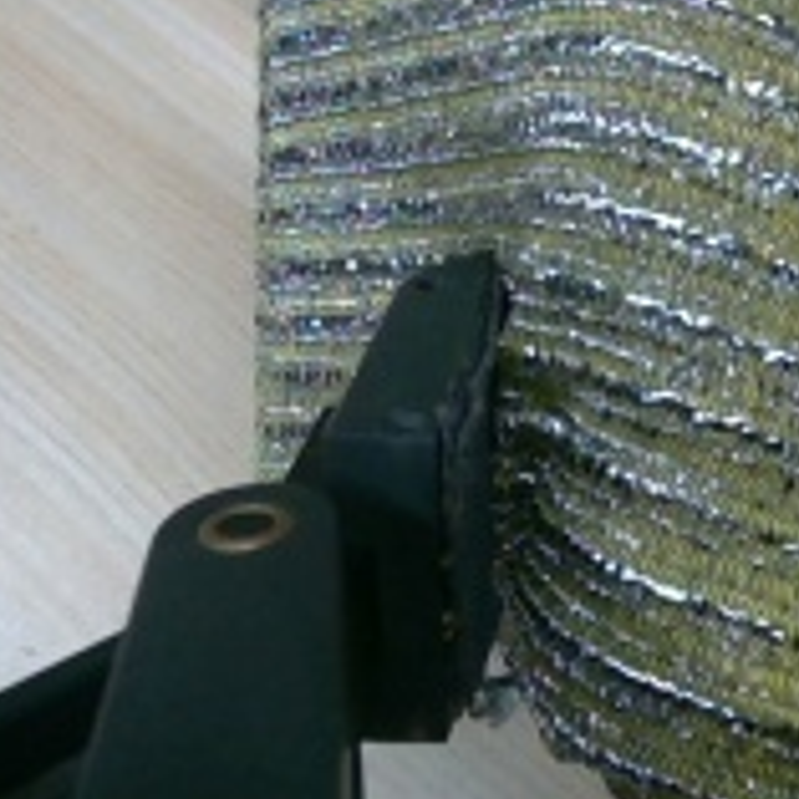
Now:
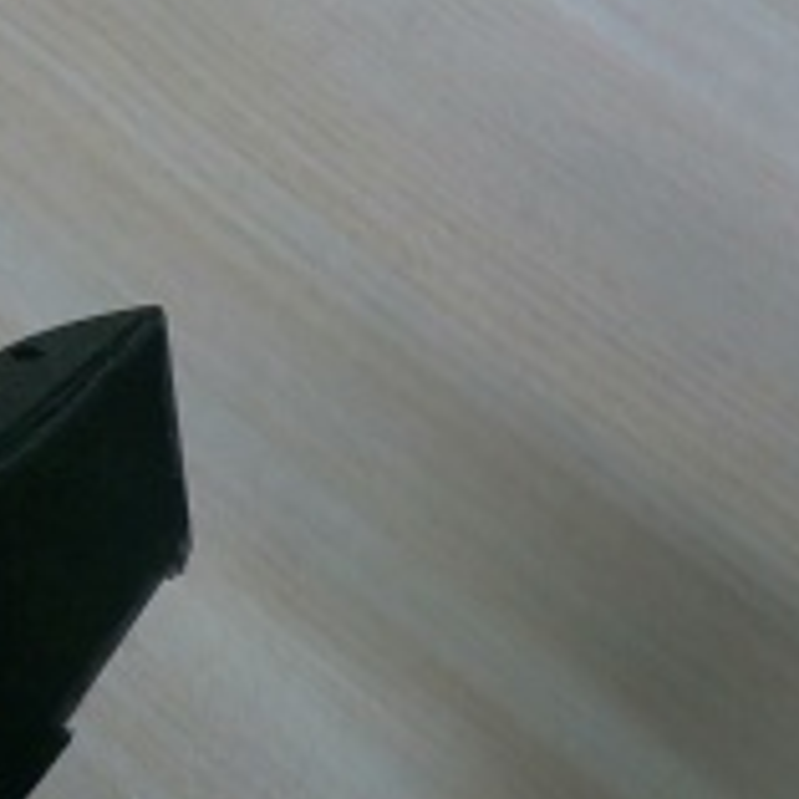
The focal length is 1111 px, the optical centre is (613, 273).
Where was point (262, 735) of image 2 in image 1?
out of view
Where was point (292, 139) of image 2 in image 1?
hidden
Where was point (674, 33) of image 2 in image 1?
hidden
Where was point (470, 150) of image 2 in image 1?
hidden
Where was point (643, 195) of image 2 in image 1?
hidden
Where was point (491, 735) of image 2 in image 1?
out of view
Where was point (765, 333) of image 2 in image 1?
hidden
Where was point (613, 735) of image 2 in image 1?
out of view
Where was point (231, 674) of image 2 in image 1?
out of view
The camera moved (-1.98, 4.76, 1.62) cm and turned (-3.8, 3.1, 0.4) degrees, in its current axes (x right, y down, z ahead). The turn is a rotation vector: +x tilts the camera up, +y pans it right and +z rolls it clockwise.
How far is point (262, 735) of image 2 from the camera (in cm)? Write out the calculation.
Same point in image 1: out of view, so can't triangulate
Estimated depth ~ 13.9 cm
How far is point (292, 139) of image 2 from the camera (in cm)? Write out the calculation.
Same point in image 1: hidden, so can't triangulate
Estimated depth ~ 15.8 cm
